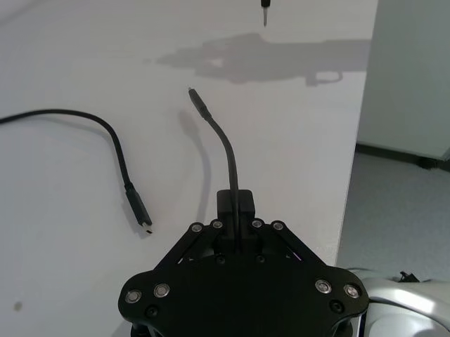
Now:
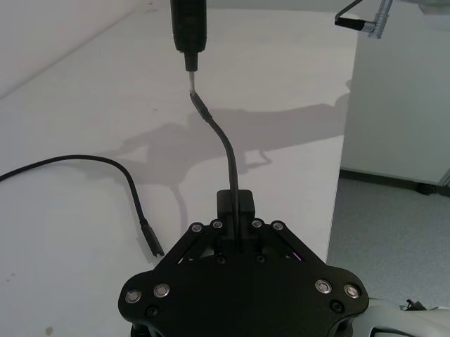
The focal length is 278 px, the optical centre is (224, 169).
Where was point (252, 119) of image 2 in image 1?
[257, 74]
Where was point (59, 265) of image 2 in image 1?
[32, 231]
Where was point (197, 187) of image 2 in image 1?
[191, 148]
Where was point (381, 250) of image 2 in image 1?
[378, 223]
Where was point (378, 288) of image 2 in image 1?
[372, 260]
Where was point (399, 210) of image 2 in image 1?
[399, 183]
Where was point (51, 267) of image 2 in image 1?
[23, 233]
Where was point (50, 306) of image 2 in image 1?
[20, 277]
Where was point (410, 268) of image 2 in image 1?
[406, 241]
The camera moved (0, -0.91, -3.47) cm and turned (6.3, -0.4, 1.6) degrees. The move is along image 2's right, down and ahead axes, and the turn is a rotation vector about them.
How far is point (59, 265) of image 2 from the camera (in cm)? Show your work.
Match in image 1: (32, 231)
Lens distortion: small
With the camera's turn undone = (32, 231) rotated by (-6.3, 0.4, -1.6) degrees = (31, 269)
Shift in x = 31 - 59 = -28 px
Pixels from centre = 31 - 224 = -193 px
Depth = (focal length * move right - pixels from centre * move ahead) / shift = (278 * 0 - (-193) * (-3.47)) / (-28) = (0 - 669.71) / (-28) = -669.71 / (-28) = 23.9 cm
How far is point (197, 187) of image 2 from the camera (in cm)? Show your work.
Match in image 1: (191, 148)
Lens distortion: small
With the camera's turn undone = (191, 148) rotated by (-6.3, 0.4, -1.6) degrees = (193, 180)
Shift in y = 180 - 187 = -7 px, too small to triangulate
Depth by eye: about 27.9 cm
